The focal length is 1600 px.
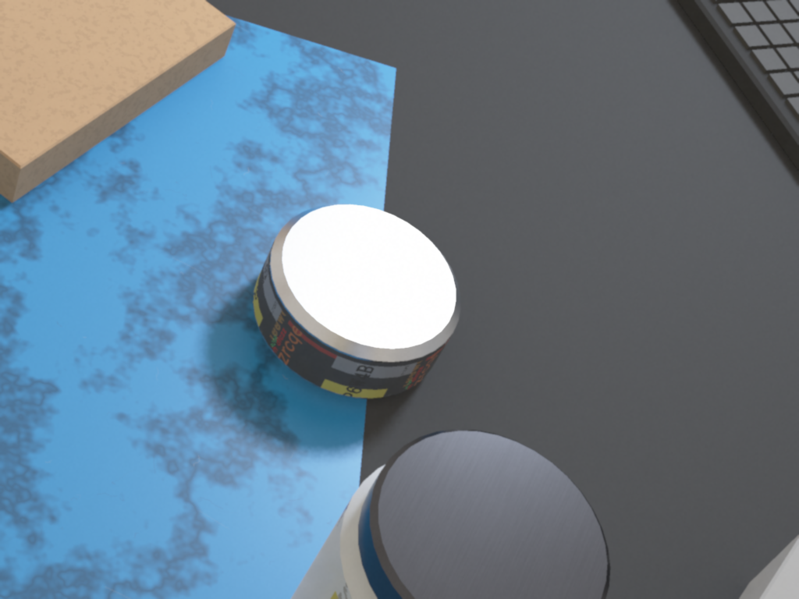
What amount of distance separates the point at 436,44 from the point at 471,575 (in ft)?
1.41

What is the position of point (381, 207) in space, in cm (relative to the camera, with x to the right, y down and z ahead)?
(-0.9, -4.3, 75.1)

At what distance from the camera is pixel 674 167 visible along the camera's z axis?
84.6 centimetres

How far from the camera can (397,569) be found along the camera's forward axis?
46.2 centimetres

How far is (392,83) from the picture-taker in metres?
0.81

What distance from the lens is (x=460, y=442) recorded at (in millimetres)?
500

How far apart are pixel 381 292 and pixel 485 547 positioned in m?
0.21

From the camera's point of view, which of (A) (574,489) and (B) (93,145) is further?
(B) (93,145)

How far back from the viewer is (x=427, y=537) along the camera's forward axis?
0.47 metres

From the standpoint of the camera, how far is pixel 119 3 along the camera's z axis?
2.435ft

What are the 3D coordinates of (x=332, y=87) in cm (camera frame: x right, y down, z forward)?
(-3.3, -10.5, 79.2)

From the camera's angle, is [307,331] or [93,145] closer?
[307,331]

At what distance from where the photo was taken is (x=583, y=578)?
1.586 feet

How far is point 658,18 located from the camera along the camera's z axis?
3.043ft

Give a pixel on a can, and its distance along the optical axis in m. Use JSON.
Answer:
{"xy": [356, 301], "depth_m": 0.660}

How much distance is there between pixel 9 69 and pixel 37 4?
0.153ft

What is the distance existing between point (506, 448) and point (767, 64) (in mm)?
473
